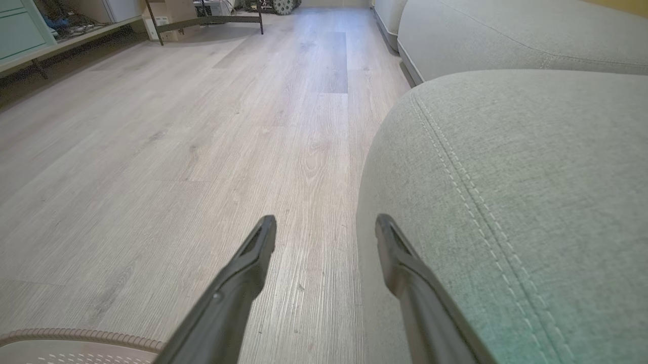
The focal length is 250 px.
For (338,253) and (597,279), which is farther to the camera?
(338,253)

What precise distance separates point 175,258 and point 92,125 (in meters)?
0.804

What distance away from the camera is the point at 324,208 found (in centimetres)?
61.3

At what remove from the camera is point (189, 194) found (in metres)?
0.655

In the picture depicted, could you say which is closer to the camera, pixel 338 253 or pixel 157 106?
pixel 338 253

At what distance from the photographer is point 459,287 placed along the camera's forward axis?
0.138 metres

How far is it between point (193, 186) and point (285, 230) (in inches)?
11.76

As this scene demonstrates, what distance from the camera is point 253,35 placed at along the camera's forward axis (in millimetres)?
1950

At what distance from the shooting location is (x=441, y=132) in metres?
0.223

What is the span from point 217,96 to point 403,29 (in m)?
0.944

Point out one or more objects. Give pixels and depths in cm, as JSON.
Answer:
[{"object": "seat", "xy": [506, 177], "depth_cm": 16.3}]

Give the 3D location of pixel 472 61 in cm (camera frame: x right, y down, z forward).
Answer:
(34.2, -27.9, 57.8)

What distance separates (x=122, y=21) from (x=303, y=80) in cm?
138.5

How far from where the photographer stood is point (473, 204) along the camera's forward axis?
161 mm

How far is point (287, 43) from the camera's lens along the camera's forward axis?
178.5 cm

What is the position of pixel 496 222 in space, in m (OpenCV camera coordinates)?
(0.099, 0.023, 0.146)

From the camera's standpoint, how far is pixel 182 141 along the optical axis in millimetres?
842

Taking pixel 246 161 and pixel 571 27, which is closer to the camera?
pixel 571 27
